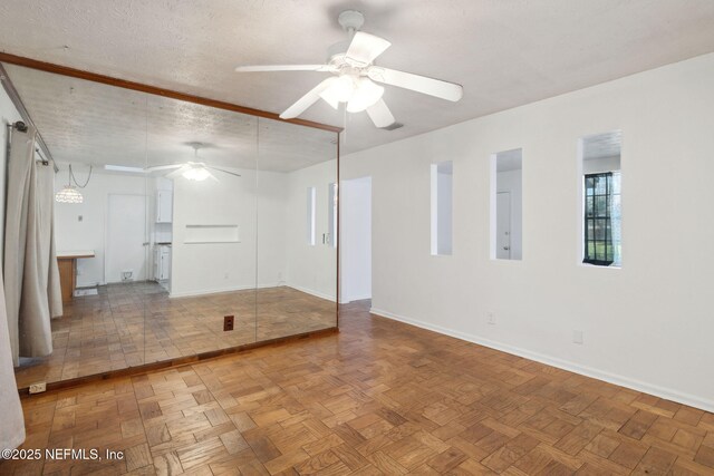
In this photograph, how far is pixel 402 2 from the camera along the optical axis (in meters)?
1.83

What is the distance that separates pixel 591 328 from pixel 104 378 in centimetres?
389

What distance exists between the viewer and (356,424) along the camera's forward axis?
7.13 feet

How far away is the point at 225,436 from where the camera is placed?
2.03 meters

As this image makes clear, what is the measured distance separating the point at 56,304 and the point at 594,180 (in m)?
6.80

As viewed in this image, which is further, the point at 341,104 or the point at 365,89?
the point at 341,104

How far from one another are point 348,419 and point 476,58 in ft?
8.32

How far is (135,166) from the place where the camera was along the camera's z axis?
2973 millimetres

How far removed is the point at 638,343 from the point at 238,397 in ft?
9.71

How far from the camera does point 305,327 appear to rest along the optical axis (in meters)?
4.02

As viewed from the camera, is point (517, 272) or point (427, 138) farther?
point (427, 138)

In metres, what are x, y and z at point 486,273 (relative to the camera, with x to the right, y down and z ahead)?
(1.33, 0.36, 3.63)

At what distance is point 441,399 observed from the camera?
98.1 inches

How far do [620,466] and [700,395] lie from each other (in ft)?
3.79

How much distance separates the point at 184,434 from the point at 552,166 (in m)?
3.41

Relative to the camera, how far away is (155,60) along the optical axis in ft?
8.21

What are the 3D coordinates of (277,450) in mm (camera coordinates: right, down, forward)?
(-427, 1140, 1905)

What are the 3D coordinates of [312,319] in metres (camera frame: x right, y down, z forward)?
(-0.51, 0.94, 4.13)

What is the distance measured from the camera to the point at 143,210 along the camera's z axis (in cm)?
303

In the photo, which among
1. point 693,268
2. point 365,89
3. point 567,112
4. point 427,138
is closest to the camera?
point 365,89

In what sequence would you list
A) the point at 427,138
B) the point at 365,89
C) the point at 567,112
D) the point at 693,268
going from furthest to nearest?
1. the point at 427,138
2. the point at 567,112
3. the point at 693,268
4. the point at 365,89

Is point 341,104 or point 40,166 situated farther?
point 341,104

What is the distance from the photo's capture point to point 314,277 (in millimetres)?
4219
